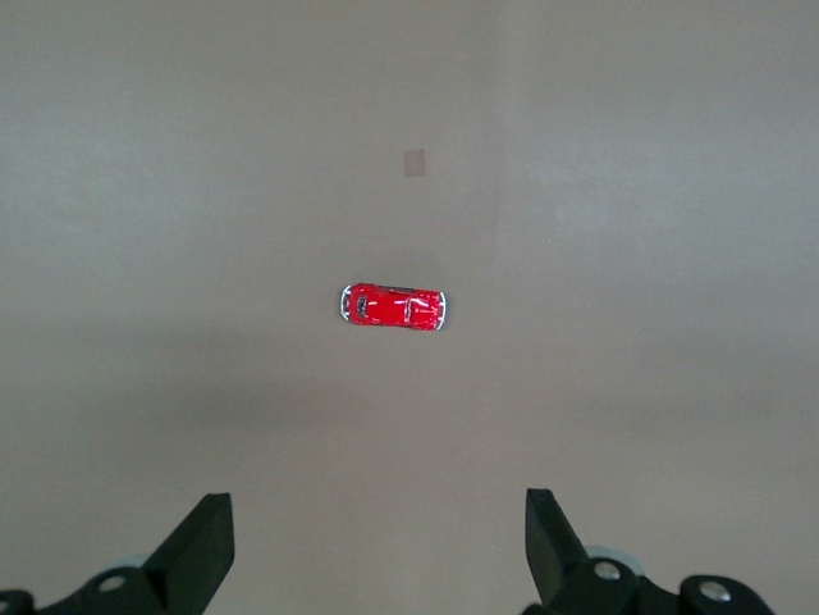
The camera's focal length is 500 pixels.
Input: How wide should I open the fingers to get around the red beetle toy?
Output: 1.7 inches.
